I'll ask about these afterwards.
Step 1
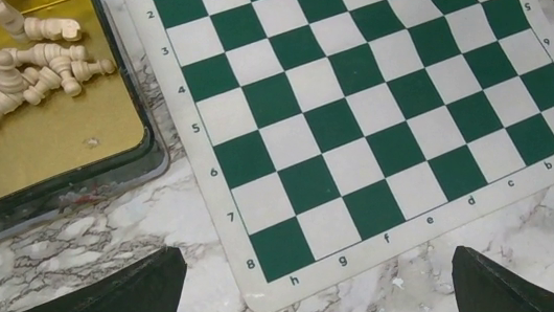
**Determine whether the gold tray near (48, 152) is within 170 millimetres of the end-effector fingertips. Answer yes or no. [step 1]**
No.

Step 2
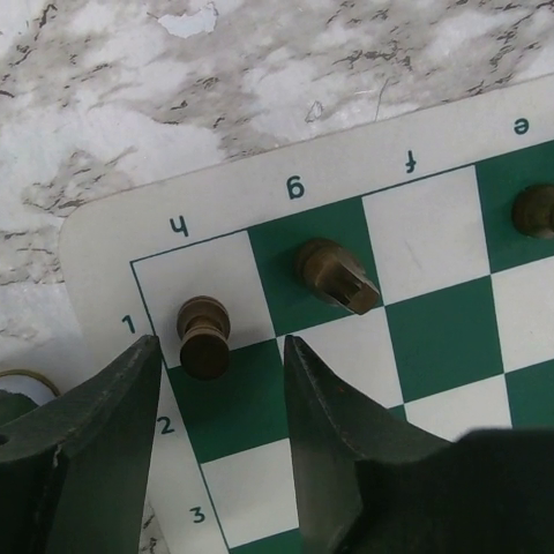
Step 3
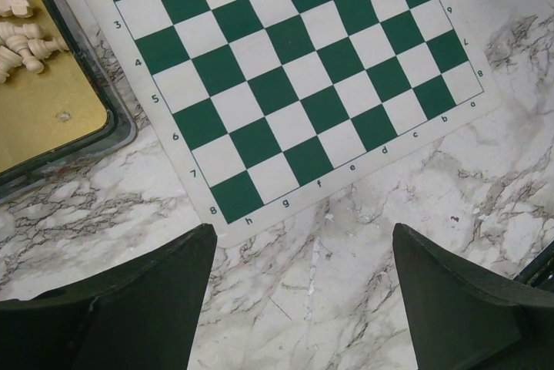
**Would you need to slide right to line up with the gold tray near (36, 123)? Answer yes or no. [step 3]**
No.

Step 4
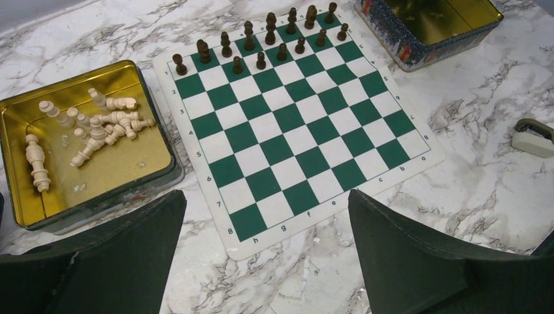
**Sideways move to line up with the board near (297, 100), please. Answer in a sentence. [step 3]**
Lining my fingers up with the board near (297, 100) takes a sideways move of 12 millimetres left.

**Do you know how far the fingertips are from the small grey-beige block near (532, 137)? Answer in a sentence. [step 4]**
The separation between the fingertips and the small grey-beige block near (532, 137) measures 448 millimetres.

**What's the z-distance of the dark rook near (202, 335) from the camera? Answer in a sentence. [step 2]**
Looking through the camera, the dark rook near (202, 335) is about 132 millimetres away.

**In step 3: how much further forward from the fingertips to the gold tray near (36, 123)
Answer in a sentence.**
Counting only the direction the gripper points, the gold tray near (36, 123) is ahead of the jaw tips by 141 millimetres.

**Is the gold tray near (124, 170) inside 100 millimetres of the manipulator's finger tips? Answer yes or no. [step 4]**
No.

